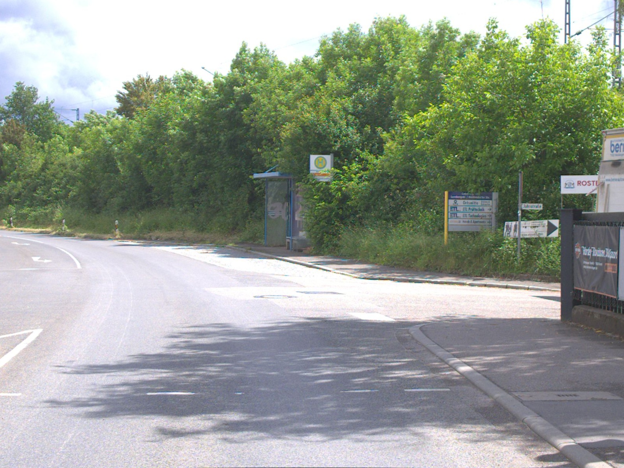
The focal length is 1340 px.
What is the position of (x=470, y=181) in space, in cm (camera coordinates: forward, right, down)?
(3737, 442, -145)

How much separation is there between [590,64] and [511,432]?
28.9 metres

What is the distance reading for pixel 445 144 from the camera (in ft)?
137

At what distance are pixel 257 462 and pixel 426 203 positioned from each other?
3499 cm

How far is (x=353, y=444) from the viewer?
8661 millimetres

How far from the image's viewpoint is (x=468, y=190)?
3794 centimetres

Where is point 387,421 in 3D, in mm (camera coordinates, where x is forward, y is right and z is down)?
(9596, 543, 1338)

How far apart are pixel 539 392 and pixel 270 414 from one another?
7.46 feet

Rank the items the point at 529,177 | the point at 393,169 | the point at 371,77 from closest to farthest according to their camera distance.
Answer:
the point at 529,177 < the point at 393,169 < the point at 371,77

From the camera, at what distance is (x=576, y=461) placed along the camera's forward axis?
26.2 feet

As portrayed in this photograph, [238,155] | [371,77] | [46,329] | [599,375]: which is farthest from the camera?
[238,155]

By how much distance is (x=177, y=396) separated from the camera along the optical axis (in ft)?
35.7

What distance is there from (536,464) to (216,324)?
1003cm

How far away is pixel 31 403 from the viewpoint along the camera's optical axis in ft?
34.3

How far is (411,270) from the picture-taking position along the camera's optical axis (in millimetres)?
35693

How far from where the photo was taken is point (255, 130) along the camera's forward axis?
200 ft

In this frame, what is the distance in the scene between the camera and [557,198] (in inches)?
1395

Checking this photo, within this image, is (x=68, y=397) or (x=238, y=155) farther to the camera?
(x=238, y=155)

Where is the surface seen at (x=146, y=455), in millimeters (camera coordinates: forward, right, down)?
(8330, -1030, 1372)

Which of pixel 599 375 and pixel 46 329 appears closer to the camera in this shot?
pixel 599 375

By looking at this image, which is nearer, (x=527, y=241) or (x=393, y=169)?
(x=527, y=241)

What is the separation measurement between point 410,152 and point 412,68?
6.06m

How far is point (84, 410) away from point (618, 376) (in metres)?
4.59
